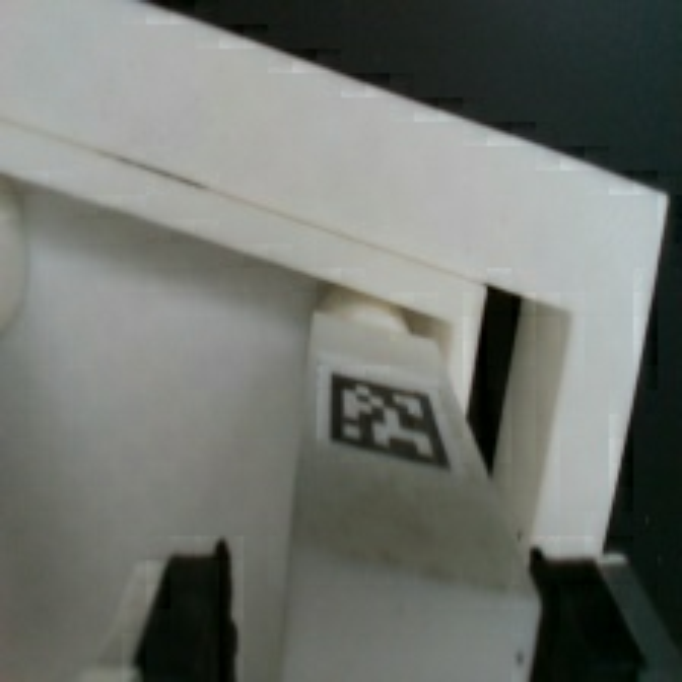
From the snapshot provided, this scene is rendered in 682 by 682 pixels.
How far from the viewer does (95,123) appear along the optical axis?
0.110 metres

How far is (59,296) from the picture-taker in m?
0.145

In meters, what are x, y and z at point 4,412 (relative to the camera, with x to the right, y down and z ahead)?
(-0.106, 0.013, 0.149)

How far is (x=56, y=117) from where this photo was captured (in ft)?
0.358

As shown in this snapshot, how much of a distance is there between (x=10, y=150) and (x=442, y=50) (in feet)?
0.367

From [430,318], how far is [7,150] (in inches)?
4.10

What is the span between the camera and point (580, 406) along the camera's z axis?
0.417 feet

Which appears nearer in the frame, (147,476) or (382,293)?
(382,293)

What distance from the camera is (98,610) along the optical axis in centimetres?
16.1

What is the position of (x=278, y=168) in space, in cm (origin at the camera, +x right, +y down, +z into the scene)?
(-1.6, -2.2, 11.4)

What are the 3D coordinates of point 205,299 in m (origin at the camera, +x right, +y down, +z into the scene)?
(-0.043, -0.006, 0.147)

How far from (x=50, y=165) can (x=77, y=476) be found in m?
0.065

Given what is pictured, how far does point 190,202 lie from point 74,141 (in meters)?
0.027

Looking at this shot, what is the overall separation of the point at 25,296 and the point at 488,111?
14.1 centimetres

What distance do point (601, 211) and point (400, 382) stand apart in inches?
2.47

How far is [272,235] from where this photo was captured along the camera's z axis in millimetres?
117

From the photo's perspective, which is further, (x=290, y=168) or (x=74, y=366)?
(x=74, y=366)

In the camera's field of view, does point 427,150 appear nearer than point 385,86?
Yes

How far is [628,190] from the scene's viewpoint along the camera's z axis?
0.390 ft

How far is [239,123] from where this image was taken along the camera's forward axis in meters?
0.112

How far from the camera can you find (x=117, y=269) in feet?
0.473
